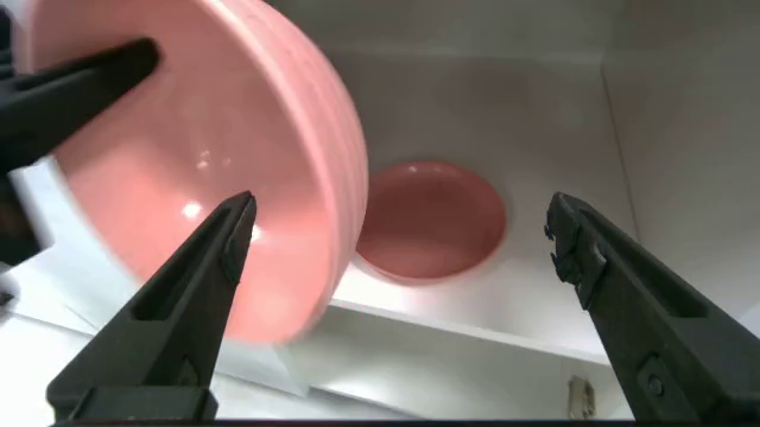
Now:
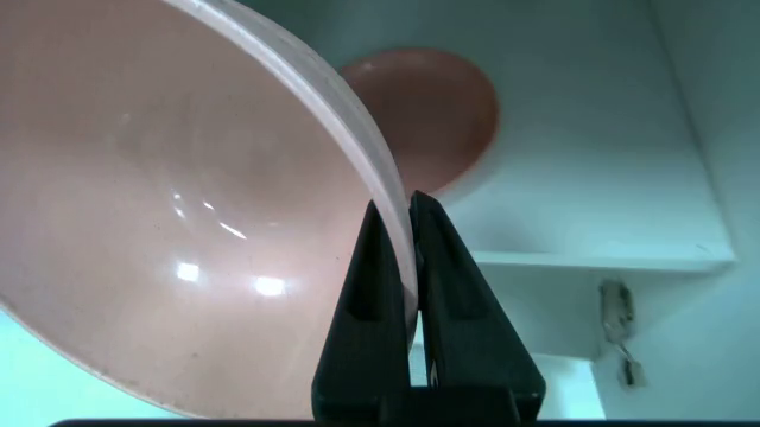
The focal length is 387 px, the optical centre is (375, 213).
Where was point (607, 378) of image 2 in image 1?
out of view
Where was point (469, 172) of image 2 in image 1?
[479, 266]
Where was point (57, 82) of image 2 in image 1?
[265, 173]
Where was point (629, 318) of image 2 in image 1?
[590, 413]
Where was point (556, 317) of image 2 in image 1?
[529, 404]
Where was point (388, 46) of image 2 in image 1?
[429, 157]
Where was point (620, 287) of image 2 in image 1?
[586, 385]
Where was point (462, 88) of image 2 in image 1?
[481, 201]
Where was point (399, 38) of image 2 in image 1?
[438, 153]
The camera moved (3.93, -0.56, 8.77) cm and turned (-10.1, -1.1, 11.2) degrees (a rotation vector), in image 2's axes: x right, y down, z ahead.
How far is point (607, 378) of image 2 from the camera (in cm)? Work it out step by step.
Same point in image 1: out of view, so can't triangulate
Depth by eye ≈ 40.0 cm
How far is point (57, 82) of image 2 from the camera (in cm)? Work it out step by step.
Same point in image 1: (265, 173)
Lens distortion: small
With the camera's turn undone = (265, 173) rotated by (10.1, 1.1, -11.2) degrees = (257, 125)
Parallax in x = 257 − 57 = 200 px
Pixels from centre = 257 − 375 = -118 px
Depth = (focal length × move right − pixels from centre × move ahead) ÷ parallax = (387 × 3.93 − (-118) × 8.77) ÷ 200 = (1520.91 − (-1034.86)) ÷ 200 = 2555.77 ÷ 200 = 12.8 cm
